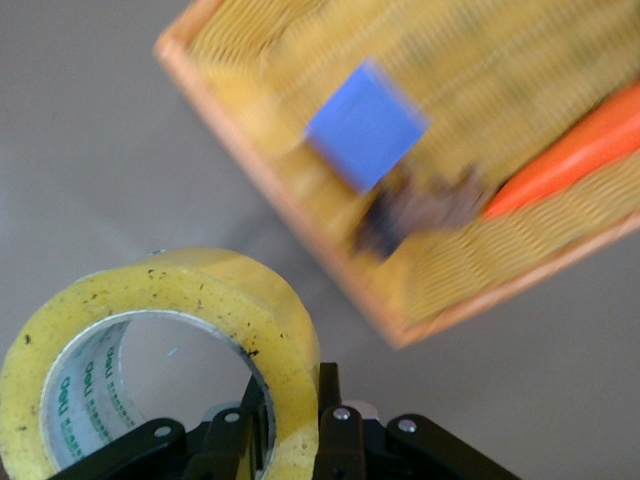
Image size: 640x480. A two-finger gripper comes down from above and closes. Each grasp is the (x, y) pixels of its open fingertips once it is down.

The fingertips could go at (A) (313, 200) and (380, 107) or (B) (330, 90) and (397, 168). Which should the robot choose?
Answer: B

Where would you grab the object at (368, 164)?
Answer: [[325, 86], [405, 168]]

